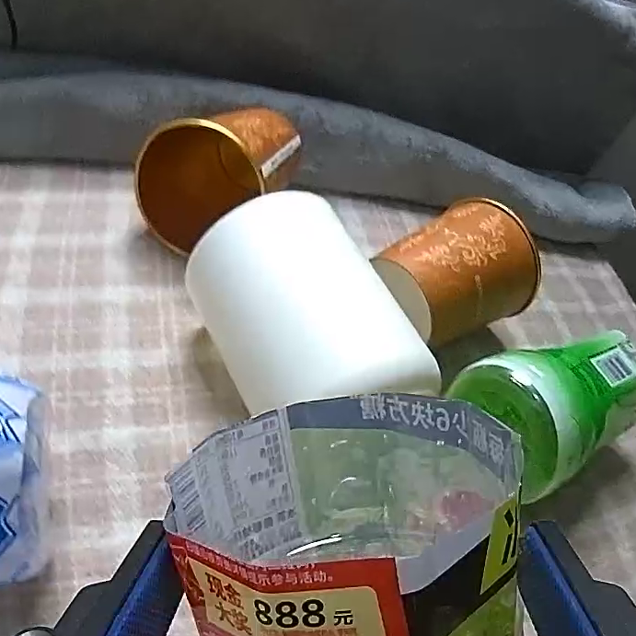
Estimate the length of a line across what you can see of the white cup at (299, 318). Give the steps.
Real size ≈ 6.5 cm
Edges: (222, 358), (378, 279)
Apparent size = √((378 − 222)² + (358 − 279)²) = 175 px
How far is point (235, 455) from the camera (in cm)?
10.7
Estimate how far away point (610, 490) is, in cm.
28.6
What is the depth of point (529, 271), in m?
0.285
